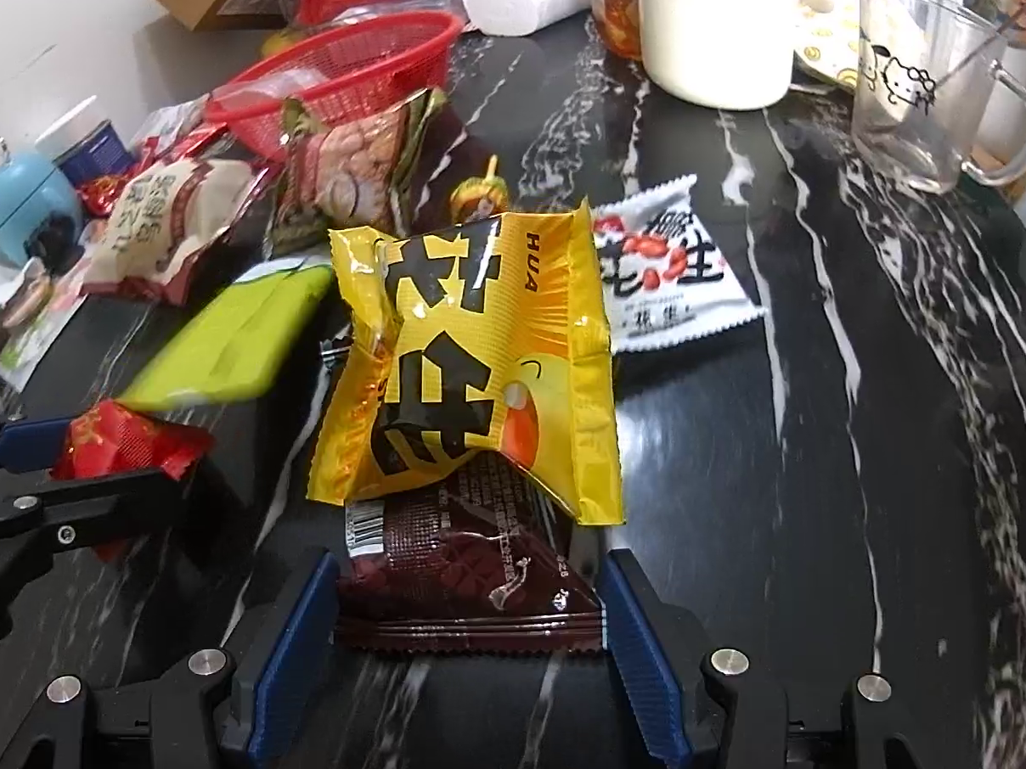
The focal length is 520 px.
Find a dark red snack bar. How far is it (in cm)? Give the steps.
Position in the image: (459, 562)
Opposite edges: (348, 552), (565, 552)
Apparent span = 565 - 348 = 217 px
Real span ≈ 5.1 cm
Distance from the camera = focal length × real span / apparent span = 520 × 5.1 / 217 = 12.2 cm
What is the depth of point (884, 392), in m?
0.133
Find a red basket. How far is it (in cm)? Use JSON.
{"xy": [411, 57], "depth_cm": 23.3}
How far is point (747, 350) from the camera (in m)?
0.154
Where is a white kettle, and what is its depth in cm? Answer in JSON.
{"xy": [741, 57], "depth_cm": 20.8}
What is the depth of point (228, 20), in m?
0.415
